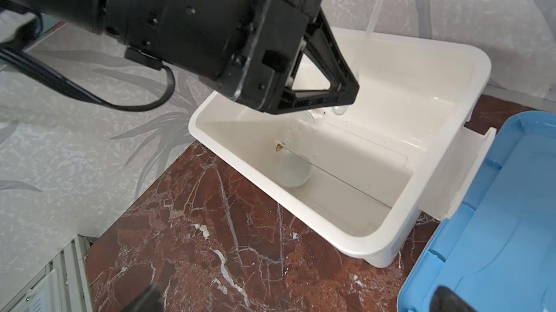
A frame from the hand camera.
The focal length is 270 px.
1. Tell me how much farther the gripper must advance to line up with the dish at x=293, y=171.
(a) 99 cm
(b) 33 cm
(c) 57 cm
(b)
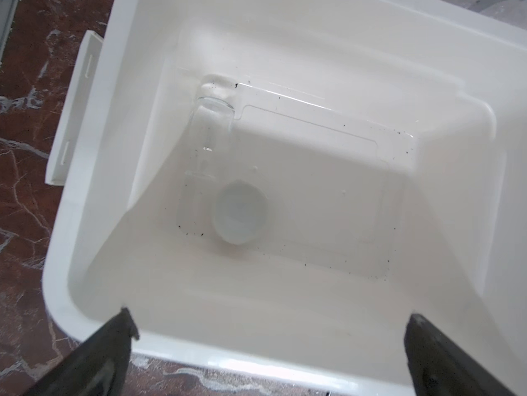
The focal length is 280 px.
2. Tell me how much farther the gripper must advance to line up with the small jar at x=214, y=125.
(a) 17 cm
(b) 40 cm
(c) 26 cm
(c)
